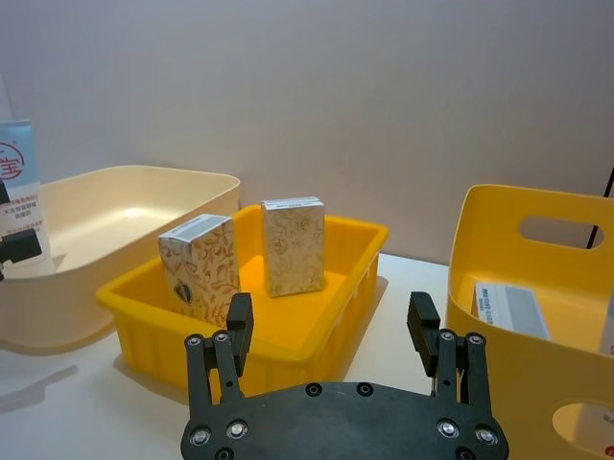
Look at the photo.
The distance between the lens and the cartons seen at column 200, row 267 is 31 centimetres.
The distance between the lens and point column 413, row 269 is 48 centimetres.
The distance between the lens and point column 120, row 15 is 56 centimetres.
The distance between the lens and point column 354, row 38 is 44 centimetres.
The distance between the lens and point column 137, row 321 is 26 centimetres.
